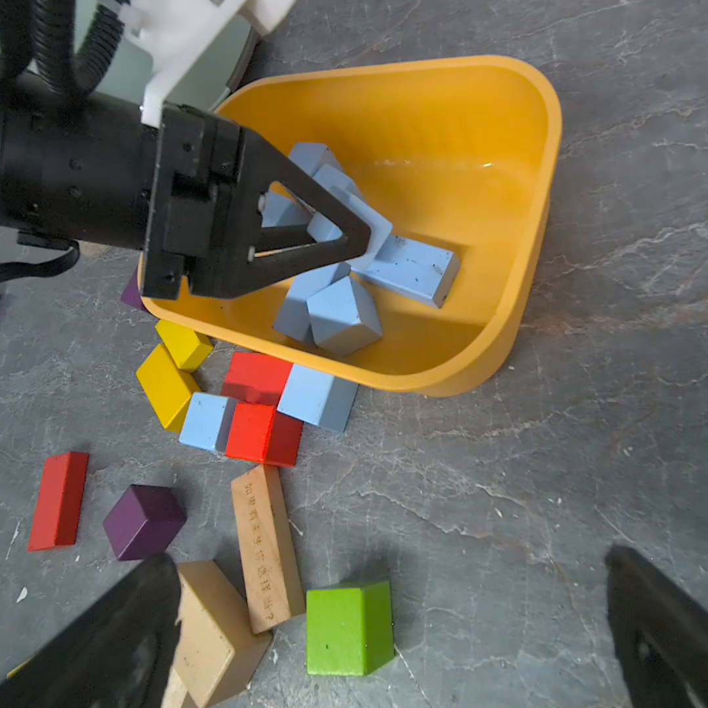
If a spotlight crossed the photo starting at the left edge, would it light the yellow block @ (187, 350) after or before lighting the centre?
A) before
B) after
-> A
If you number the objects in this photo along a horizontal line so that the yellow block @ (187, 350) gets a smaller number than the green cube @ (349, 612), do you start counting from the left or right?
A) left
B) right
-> A
